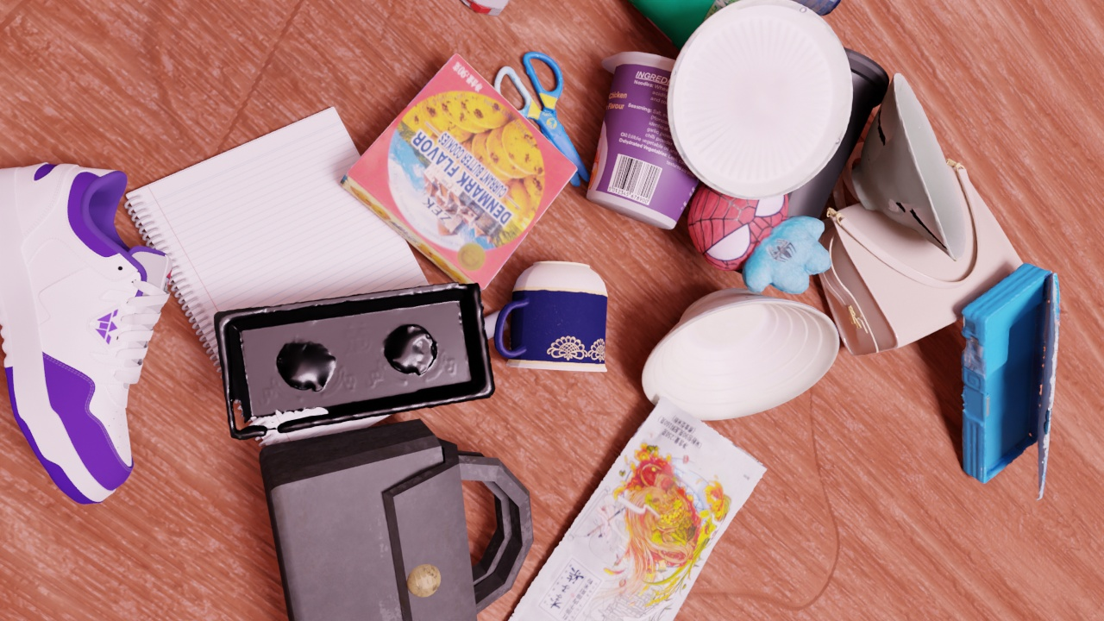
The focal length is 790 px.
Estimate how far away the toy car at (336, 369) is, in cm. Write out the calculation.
Edges: (221, 376), (485, 336)
Physical size ≈ 20.4 cm
Apparent size = √((485 − 221)² + (376 − 336)²) = 267 px
Distance = focal length × physical size ÷ apparent size = 790 × 20.4 ÷ 267 = 60.4 cm
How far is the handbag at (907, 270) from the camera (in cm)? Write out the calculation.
Edges: (825, 297), (1001, 226)
Physical size ≈ 19.0 cm
Apparent size = √((1001 − 825)² + (297 − 226)²) = 190 px
Distance = focal length × physical size ÷ apparent size = 790 × 19.0 ÷ 190 = 79.0 cm
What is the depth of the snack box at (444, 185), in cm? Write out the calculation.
Edges: (396, 117), (528, 233)
Physical size ≈ 14.7 cm
Apparent size = √((528 − 396)² + (233 − 117)²) = 176 px
Distance = focal length × physical size ÷ apparent size = 790 × 14.7 ÷ 176 = 66.0 cm
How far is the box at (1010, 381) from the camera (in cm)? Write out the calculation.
Edges: (1052, 272), (1038, 495)
Physical size ≈ 22.0 cm
Apparent size = √((1052 − 1038)² + (495 − 272)²) = 223 px
Distance = focal length × physical size ÷ apparent size = 790 × 22.0 ÷ 223 = 77.9 cm
